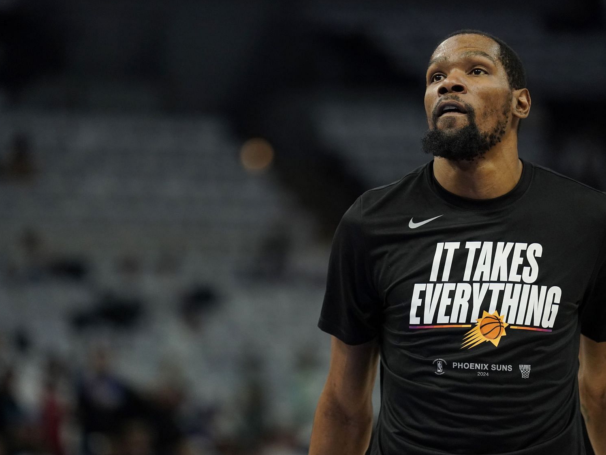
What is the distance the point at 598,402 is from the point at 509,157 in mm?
499

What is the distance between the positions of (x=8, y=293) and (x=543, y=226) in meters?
14.7

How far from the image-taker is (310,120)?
24.6 meters

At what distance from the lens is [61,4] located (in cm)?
2485

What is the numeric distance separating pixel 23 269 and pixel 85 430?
229 inches

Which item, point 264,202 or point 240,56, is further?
point 240,56

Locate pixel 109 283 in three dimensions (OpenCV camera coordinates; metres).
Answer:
(-1.97, 0.57, 18.28)

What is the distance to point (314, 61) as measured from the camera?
25793 millimetres

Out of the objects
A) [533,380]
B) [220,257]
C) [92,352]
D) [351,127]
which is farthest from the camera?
[351,127]

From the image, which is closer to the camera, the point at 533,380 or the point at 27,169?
the point at 533,380

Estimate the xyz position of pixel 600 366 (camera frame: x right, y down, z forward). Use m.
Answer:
(0.55, 0.26, 3.31)

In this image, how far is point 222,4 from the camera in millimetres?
26163

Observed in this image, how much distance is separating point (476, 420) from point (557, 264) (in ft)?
1.10

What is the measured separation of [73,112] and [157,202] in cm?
272

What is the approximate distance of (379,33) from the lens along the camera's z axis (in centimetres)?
2675

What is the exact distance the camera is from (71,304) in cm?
1711

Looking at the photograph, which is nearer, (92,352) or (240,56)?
(92,352)

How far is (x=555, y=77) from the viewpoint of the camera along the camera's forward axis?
26145 millimetres

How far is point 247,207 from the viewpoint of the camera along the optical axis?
2184cm

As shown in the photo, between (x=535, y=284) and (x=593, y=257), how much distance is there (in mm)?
151

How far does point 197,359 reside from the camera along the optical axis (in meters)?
16.0

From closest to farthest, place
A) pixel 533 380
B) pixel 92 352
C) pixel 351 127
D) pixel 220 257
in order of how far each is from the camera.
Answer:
pixel 533 380, pixel 92 352, pixel 220 257, pixel 351 127

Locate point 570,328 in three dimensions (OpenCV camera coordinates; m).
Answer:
(0.46, 0.18, 3.11)
